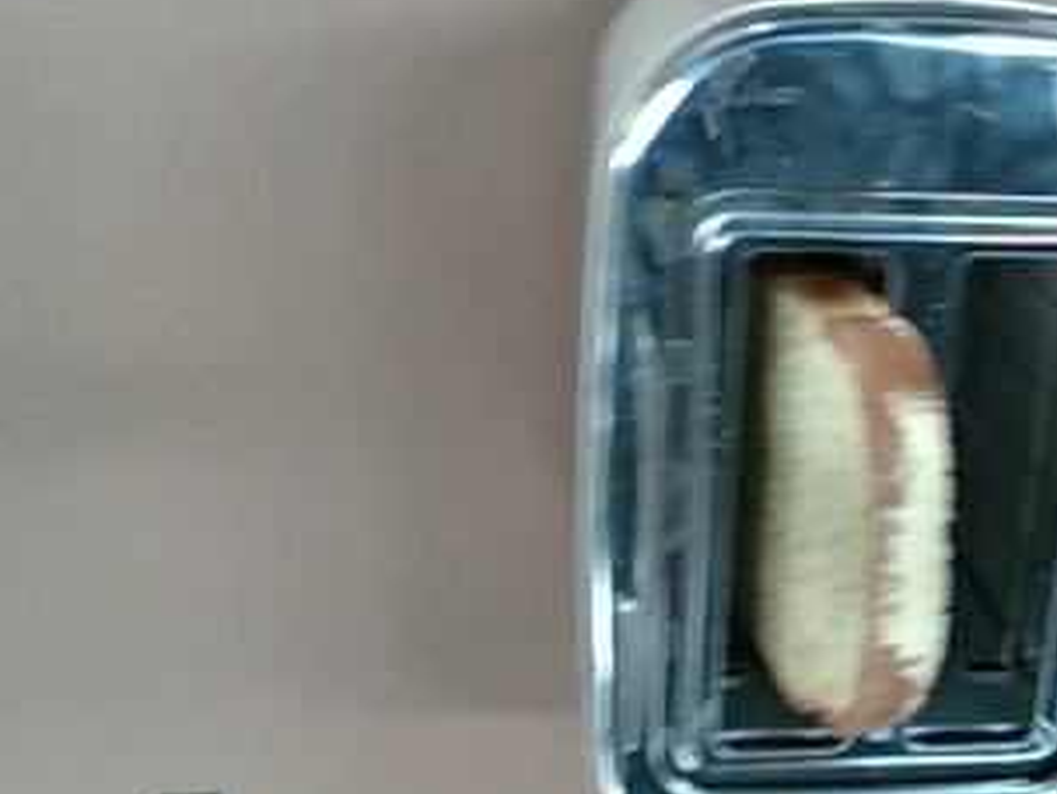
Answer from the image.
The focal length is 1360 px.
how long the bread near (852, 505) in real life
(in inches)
about 4.3 in
